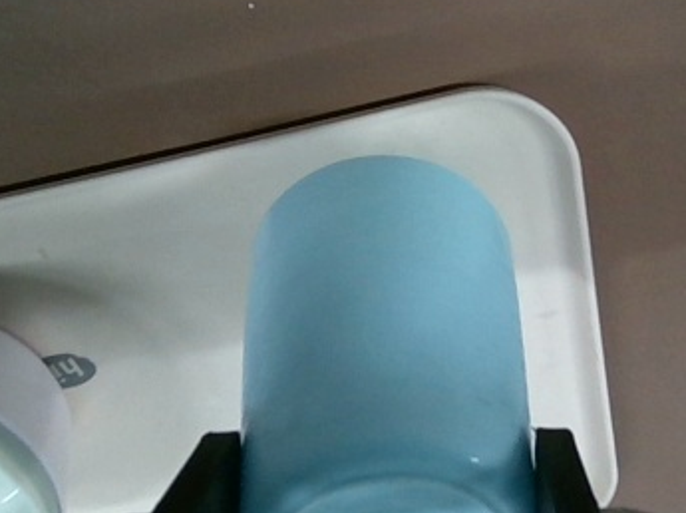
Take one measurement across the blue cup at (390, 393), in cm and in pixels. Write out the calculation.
Real size ≈ 5.6 cm
Opposite edges: (243, 393), (525, 393)
Size in the image = 525 - 243 = 282 px
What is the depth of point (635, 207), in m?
0.283
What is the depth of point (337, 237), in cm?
17.2
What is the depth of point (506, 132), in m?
0.261
